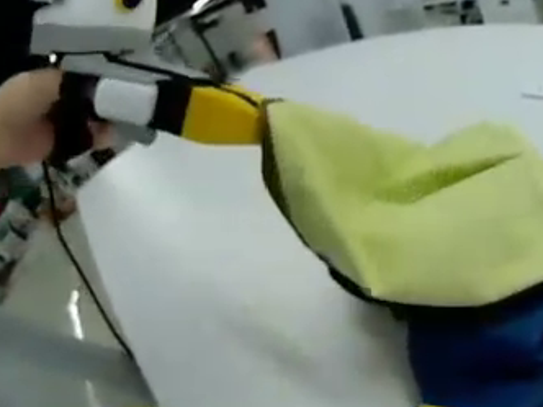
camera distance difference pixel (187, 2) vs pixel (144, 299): 166.2in
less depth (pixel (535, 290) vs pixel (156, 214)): pixel (535, 290)
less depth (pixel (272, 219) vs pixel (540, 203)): pixel (540, 203)
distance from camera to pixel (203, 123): 6.7in
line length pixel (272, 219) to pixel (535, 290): 11.9in
